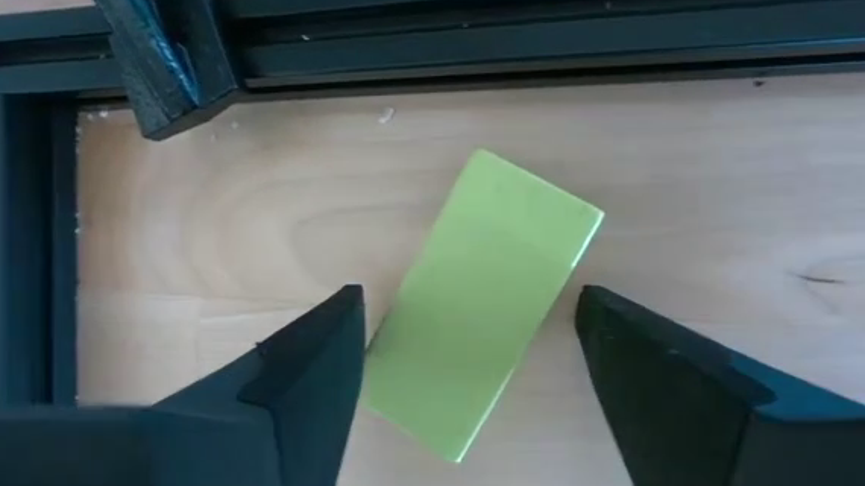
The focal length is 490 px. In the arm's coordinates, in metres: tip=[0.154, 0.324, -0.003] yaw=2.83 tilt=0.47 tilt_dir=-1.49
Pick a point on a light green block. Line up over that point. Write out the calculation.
Light green block: at (515, 228)
Going straight down, the gripper lands at: (468, 313)
Offset right in the image: about 0.011 m
Offset up in the image: about 0.018 m
Image right, in the arm's axes = (cos(yaw), sin(yaw)) = (cos(2.83), sin(2.83)) = (-0.952, 0.307)
Image up, in the arm's axes = (-sin(yaw), cos(yaw)) = (-0.307, -0.952)
Move = offset right * image right + offset up * image up = 0.011 * (-0.952, 0.307) + 0.018 * (-0.307, -0.952) = (-0.016, -0.014) m
Target = tip + move = (0.154, 0.324) + (-0.016, -0.014) = (0.138, 0.310) m
Distance to move = sqrt((-0.016)^2 + (-0.014)^2) = 0.021 m
Lined up before the move (within 0.02 m)? 0.021 >= 0.02, so no
